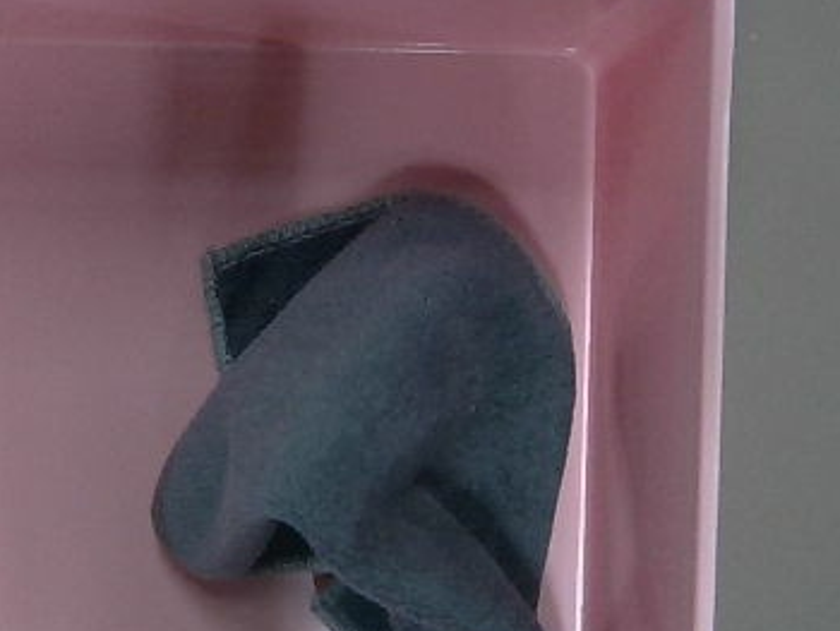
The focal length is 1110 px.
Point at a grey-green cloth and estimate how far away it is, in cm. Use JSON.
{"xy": [378, 440], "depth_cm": 27.1}
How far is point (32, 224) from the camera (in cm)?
33.3
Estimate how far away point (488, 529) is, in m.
0.316
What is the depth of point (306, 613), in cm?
33.9
